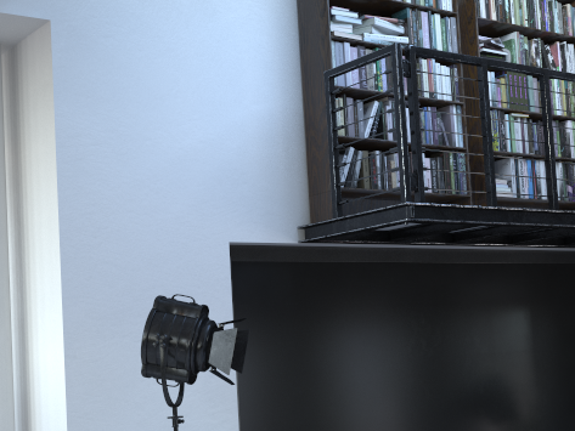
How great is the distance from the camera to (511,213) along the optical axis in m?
5.89

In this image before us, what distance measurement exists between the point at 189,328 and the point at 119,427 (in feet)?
2.93

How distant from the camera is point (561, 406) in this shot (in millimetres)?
7421

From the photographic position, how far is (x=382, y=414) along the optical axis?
6.50 metres

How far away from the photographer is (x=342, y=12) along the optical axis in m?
6.20

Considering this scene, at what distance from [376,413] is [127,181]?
212 centimetres

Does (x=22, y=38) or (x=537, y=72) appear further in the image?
(x=537, y=72)

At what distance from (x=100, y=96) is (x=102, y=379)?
1.44m

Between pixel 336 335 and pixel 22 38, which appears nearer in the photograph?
pixel 22 38

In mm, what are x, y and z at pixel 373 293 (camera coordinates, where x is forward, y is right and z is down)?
(6590, 531, 479)

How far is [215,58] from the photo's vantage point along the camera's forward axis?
6.03 m

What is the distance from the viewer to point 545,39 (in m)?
7.40

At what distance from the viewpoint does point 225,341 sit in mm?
4771

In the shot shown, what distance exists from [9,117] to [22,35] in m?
0.47

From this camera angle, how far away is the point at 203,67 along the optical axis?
598 cm

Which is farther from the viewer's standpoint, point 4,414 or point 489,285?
point 489,285

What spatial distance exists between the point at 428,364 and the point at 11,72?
3.05 metres

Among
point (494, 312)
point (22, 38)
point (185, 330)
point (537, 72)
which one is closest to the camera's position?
point (185, 330)

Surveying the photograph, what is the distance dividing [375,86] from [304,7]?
615 mm

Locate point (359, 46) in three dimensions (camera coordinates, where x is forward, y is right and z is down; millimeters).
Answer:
(6286, 418, -977)

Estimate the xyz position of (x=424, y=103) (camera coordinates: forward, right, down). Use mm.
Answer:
(6626, 846, -686)

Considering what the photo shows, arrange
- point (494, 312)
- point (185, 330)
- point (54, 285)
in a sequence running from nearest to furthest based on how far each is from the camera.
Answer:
1. point (185, 330)
2. point (54, 285)
3. point (494, 312)

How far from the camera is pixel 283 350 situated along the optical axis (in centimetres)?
615
